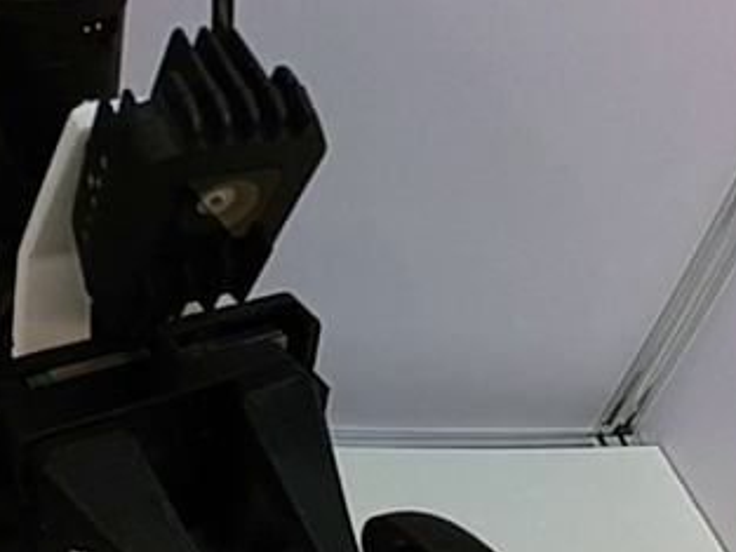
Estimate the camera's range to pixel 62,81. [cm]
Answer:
20.0
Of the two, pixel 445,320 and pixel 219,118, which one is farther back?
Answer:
pixel 445,320
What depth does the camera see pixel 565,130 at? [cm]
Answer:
65.9
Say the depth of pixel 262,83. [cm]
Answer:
12.6
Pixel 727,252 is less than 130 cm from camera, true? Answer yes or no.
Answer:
yes
